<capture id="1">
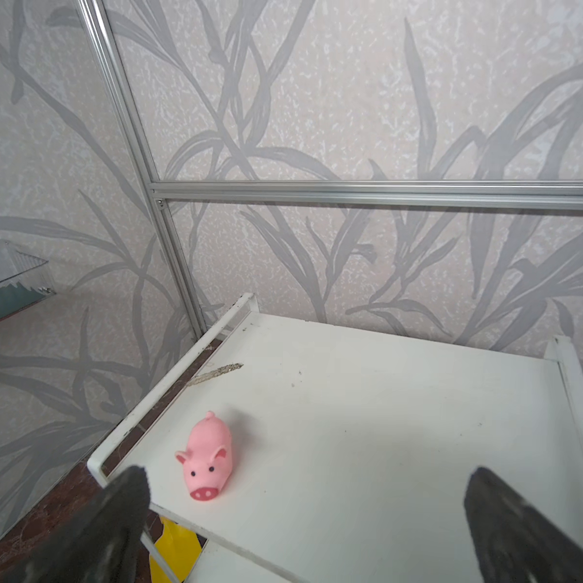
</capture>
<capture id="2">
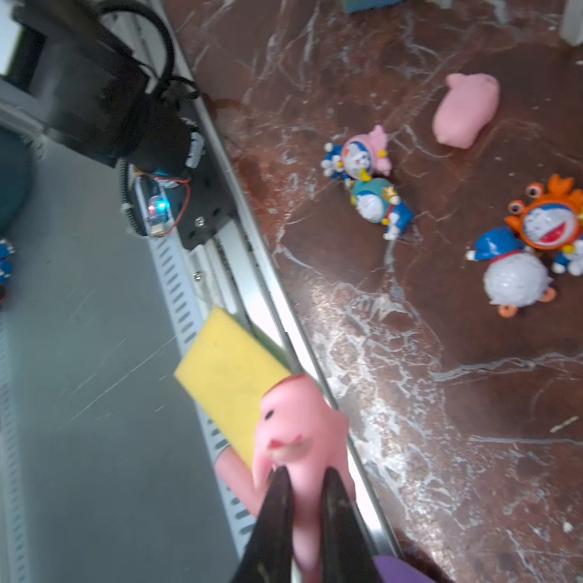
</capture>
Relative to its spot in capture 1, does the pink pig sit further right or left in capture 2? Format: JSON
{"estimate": "right"}
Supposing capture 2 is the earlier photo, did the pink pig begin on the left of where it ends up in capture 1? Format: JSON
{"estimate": "no"}
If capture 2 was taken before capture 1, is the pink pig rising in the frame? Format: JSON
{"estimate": "no"}
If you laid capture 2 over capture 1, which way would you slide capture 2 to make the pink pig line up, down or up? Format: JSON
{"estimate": "down"}
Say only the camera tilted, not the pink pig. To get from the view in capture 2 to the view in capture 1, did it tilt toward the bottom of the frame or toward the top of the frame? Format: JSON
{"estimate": "toward the top of the frame"}
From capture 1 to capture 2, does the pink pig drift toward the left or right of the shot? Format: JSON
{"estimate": "right"}
